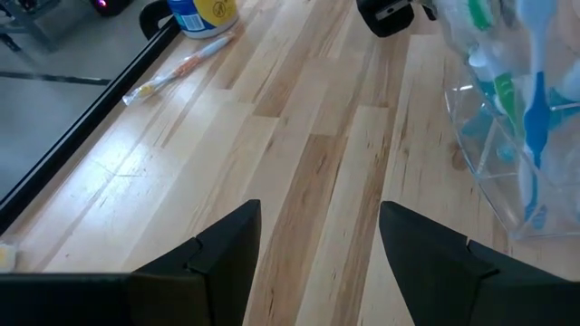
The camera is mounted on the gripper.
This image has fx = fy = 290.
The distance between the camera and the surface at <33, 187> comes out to 36.6 cm.
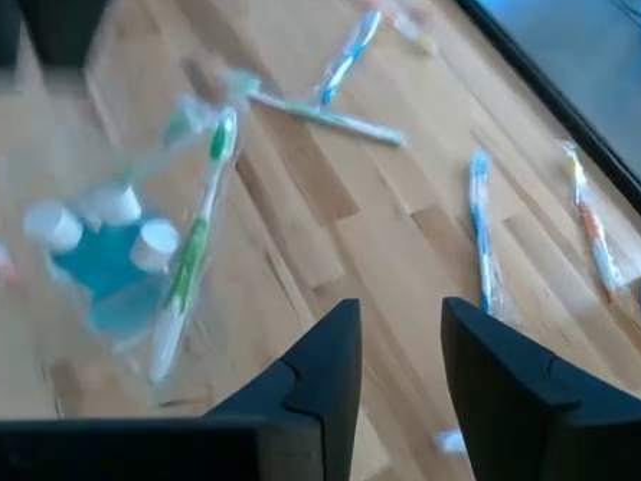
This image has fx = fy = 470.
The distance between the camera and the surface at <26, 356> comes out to 32.2 cm.
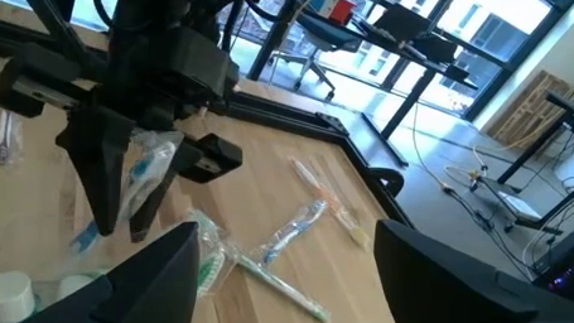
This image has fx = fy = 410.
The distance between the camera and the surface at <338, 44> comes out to 283.6 cm.
